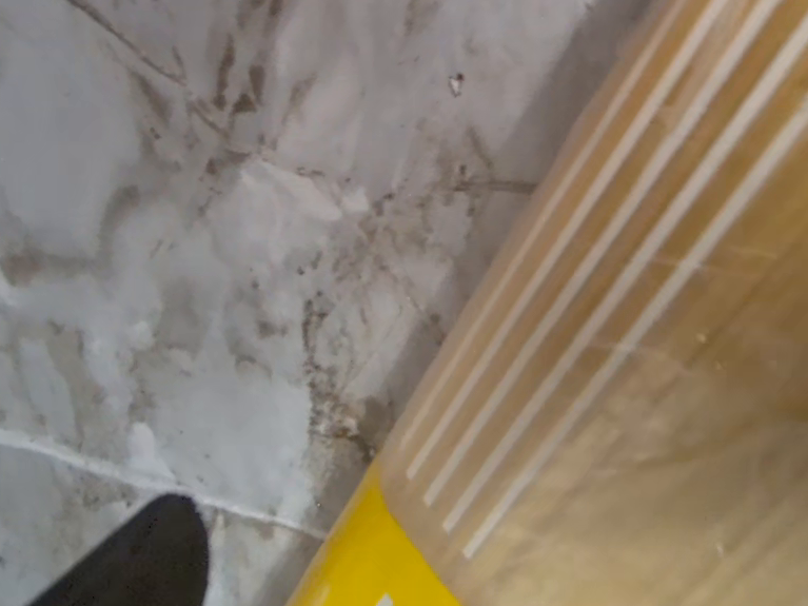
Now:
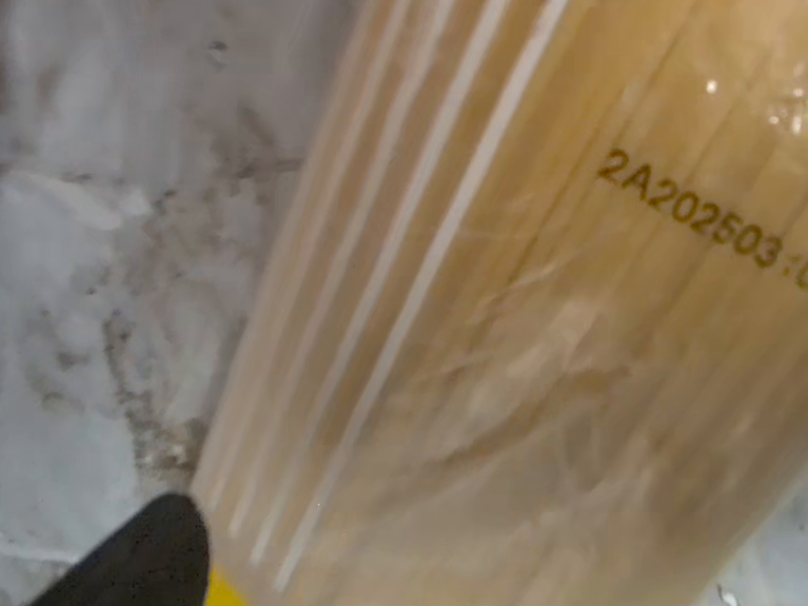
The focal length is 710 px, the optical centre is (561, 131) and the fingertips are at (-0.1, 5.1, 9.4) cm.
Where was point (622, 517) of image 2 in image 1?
[796, 537]
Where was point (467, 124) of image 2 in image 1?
[723, 178]
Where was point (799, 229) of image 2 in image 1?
out of view
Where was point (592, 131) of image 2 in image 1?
out of view
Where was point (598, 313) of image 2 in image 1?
out of view
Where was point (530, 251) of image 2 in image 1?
[757, 290]
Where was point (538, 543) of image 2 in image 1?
[713, 549]
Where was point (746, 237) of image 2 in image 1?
out of view
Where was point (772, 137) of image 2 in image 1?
out of view
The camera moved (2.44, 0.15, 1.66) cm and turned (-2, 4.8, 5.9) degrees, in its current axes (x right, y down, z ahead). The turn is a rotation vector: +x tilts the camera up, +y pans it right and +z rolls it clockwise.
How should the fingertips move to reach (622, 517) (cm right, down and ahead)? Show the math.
Same point in image 1: (796, 537)
Lens distortion: small
Corrected for the turn = (796, 537) rotated by (2, -4.8, -5.9) degrees = (765, 473)
Shift in x = 765 - 622 = 143 px
Pixels from centre = 765 - 561 = 204 px
Depth = (focal length * move right - pixels from centre * move ahead) / shift = (710 * 2.44 - 204 * 1.66) / 143 = (1732.4 - 338.64) / 143 = 1393.76 / 143 = 9.7 cm
Right of the camera: about 0.8 cm
Down from the camera: about 4.9 cm
From the fingertips = (right, down, depth) - fingertips = (0.8, 4.9, 9.7) - (-0.1, 5.1, 9.4) = (0.9, -0.2, 0.3) cm
Would the fingertips close on that exact spot? yes
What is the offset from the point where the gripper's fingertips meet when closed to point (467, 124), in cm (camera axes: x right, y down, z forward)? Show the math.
Same point in image 1: (723, 178)
Lens distortion: small
Corrected for the turn = (723, 178) rotated by (2, -4.8, -5.9) degrees = (664, 139)
Shift in x = 664 - 467 = 197 px
Pixels from centre = 664 - 561 = 103 px
Depth = (focal length * move right - pixels from centre * move ahead) / shift = (710 * 2.44 - 103 * 1.66) / 197 = (1732.4 - 170.98) / 197 = 1561.42 / 197 = 7.9 cm
Right of the camera = (x - centre x) * depth / focal length = (467 - 561) * 7.9 / 710 = -1.0 cm
Down from the camera = (y - centre y) * depth / focal length = (124 - 131) * 7.9 / 710 = -0.1 cm
From the fingertips = (right, down, depth) - fingertips = (-1.0, -0.1, 7.9) - (-0.1, 5.1, 9.4) = (-0.9, -5.2, -1.5) cm
Would the fingertips close on that exact spot? no
